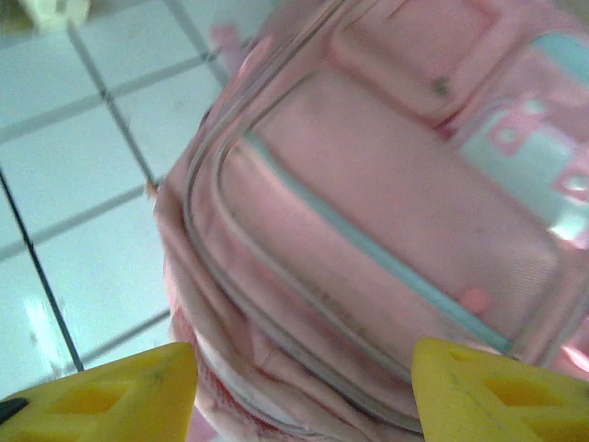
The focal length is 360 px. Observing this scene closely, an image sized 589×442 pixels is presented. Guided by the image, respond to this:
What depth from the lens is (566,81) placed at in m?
0.296

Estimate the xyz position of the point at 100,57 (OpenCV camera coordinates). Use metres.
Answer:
(-0.181, -0.156, 0.337)

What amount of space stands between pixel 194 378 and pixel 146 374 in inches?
0.90

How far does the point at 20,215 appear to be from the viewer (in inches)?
10.95

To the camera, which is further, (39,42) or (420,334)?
(39,42)

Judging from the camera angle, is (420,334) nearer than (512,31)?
Yes

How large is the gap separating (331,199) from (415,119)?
0.331 feet

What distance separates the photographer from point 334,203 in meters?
0.238

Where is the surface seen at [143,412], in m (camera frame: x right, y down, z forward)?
(-0.027, 0.034, 0.065)

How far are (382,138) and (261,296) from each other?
0.471 feet

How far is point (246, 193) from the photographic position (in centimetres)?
23.3

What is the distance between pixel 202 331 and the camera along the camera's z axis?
0.661 ft

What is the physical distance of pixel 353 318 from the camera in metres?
0.216

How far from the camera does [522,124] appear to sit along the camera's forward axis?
28.0cm

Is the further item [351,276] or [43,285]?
[43,285]

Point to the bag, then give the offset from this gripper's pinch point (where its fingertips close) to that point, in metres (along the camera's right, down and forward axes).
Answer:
(396, 184), offset (0.069, -0.062, 0.159)

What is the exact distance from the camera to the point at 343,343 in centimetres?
21.4

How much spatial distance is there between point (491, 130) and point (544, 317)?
0.140 meters
